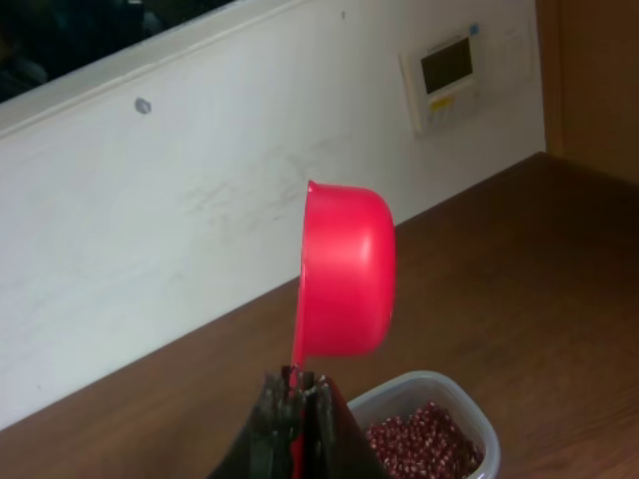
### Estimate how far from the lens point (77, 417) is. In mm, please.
605 mm

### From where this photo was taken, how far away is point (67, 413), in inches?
24.4 in

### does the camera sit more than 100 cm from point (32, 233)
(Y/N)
N

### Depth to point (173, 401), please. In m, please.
0.575 m

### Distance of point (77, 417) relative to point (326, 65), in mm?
603 mm

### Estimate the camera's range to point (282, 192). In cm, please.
63.1 cm

